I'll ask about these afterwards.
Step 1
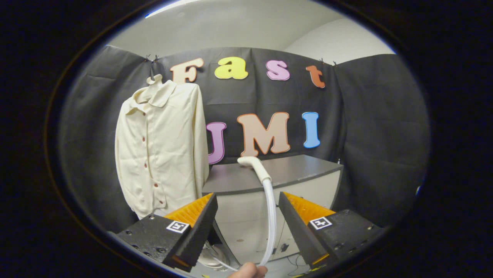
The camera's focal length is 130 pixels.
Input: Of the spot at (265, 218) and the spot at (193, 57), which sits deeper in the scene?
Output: spot at (193, 57)
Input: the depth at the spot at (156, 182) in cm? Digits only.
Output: 31.3
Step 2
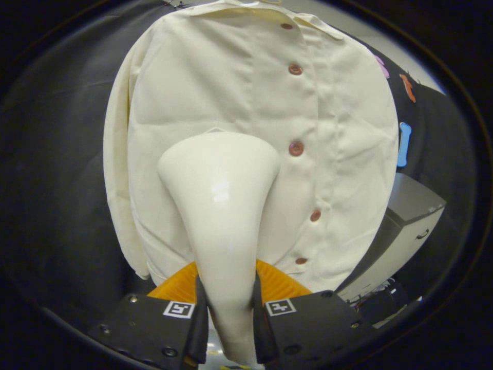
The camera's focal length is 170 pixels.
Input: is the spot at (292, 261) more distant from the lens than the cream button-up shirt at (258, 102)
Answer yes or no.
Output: yes
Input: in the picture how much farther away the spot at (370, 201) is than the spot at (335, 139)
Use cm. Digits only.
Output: 2.5
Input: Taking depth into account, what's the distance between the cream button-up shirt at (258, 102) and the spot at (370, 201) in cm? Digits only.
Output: 19.9
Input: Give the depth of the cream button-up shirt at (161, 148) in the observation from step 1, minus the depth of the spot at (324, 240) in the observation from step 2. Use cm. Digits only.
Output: 13.5
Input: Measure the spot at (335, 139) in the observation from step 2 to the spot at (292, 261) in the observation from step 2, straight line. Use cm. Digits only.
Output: 17.6
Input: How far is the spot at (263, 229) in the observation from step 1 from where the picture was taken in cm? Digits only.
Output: 37.1
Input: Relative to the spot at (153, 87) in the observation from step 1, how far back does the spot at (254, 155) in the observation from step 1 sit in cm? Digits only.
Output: 46.8
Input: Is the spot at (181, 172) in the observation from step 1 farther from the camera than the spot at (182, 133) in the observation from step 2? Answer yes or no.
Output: yes
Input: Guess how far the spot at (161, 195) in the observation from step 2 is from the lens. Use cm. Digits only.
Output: 16.2
